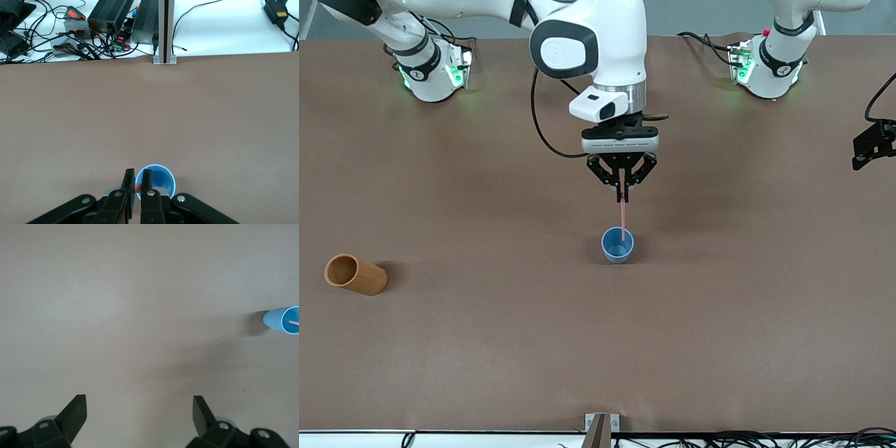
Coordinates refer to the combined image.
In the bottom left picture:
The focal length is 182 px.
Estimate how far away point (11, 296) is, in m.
0.583
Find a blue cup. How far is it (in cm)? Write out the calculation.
Location: (281, 320)
Edges: (280, 308), (280, 331)
Size in pixels = 331 - 308 = 23 px
Physical size: about 6.8 cm
Depth = focal length * physical size / size in pixels = 182 * 6.8 / 23 = 53.8 cm
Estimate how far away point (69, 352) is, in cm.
61.2
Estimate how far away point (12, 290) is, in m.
0.580
